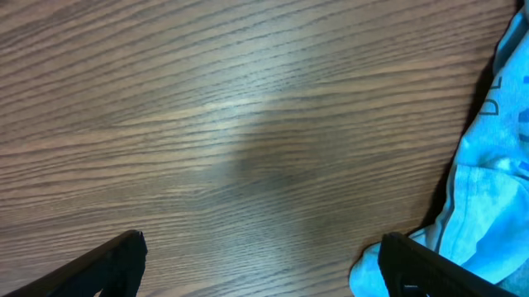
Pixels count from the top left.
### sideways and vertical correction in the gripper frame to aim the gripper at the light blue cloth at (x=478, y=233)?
16.8 cm to the right, then 7.7 cm down.

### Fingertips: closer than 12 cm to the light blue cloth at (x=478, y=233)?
No.

